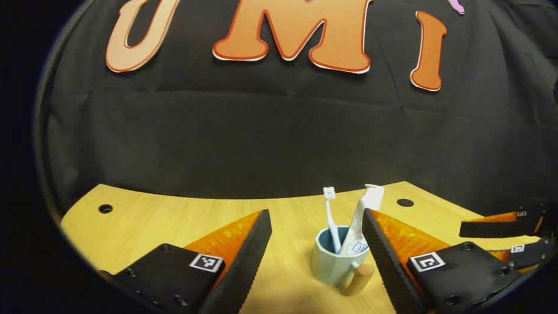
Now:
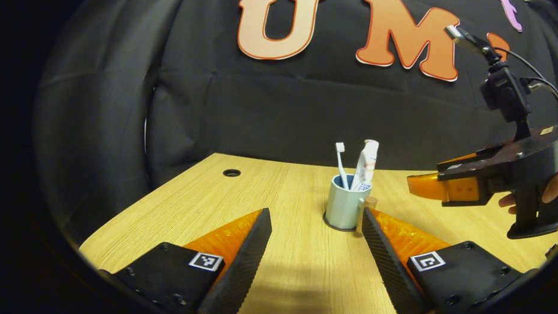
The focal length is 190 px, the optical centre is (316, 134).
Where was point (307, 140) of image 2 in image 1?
[171, 169]
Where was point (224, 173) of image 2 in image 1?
[99, 209]
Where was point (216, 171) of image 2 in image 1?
[93, 207]
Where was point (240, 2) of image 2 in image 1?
[121, 8]
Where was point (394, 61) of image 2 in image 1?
[268, 51]
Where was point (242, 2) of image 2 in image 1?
[122, 8]
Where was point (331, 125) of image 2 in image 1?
[193, 148]
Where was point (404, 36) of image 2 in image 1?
[286, 17]
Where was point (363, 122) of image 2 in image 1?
[232, 141]
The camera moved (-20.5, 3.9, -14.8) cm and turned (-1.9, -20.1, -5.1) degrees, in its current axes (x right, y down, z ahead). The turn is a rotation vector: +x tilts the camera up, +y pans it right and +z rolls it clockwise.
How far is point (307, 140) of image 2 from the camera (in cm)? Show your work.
Same point in image 1: (171, 169)
Lens distortion: too large to triangulate
Depth ≈ 66.3 cm
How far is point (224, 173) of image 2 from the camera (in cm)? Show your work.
Same point in image 1: (99, 209)
Lens distortion: too large to triangulate
Depth ≈ 53.2 cm
